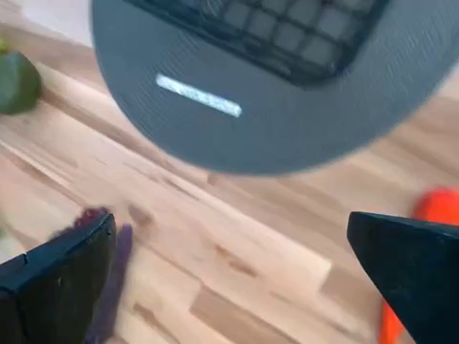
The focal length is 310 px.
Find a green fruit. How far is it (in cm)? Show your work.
Pixel: (12, 92)
Opposite edges: (13, 52), (13, 113)
Apparent span = 113 - 52 = 61 px
Physical span ≈ 7.3 cm
Distance = focal length * physical span / apparent span = 310 * 7.3 / 61 = 37.1 cm
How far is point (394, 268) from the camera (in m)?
0.086
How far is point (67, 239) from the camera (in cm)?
8.3
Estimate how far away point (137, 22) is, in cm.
34.0
